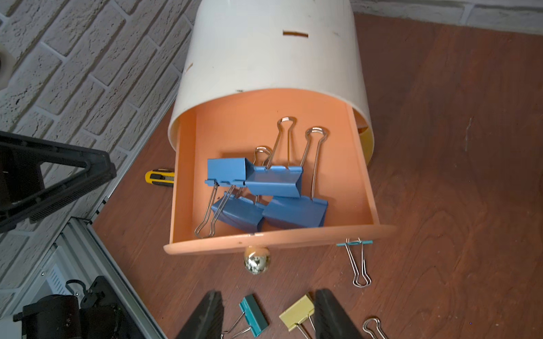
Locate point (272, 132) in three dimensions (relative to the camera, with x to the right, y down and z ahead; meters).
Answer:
(0.001, -0.037, 0.246)

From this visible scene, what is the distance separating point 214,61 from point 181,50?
1.858 feet

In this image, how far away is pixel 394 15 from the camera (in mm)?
469

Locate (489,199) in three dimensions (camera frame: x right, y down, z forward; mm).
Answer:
(289, 37, 305)

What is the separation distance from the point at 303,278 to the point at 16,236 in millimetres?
658

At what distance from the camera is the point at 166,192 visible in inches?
20.11

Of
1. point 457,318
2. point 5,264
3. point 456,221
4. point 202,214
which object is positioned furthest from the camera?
point 5,264

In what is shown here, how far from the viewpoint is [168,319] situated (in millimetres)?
409

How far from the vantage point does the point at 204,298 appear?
0.09m

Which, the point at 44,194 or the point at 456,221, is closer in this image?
the point at 44,194

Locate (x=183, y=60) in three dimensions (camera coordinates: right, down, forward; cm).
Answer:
(-26.6, -30.3, 69.4)

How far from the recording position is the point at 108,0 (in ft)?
1.65

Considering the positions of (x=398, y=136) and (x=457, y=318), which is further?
(x=398, y=136)

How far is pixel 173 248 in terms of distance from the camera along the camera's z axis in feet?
0.57

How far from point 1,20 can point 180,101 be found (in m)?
0.46

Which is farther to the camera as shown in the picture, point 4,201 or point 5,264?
point 5,264

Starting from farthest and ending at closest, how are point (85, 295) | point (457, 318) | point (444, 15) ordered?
1. point (85, 295)
2. point (444, 15)
3. point (457, 318)

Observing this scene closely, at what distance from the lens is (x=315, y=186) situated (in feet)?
0.70

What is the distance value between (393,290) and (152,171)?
0.52 meters

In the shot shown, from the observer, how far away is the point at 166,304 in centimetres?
42.1

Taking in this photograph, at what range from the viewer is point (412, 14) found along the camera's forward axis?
1.464ft

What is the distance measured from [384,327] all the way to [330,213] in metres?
0.21

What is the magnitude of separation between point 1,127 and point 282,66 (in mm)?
589
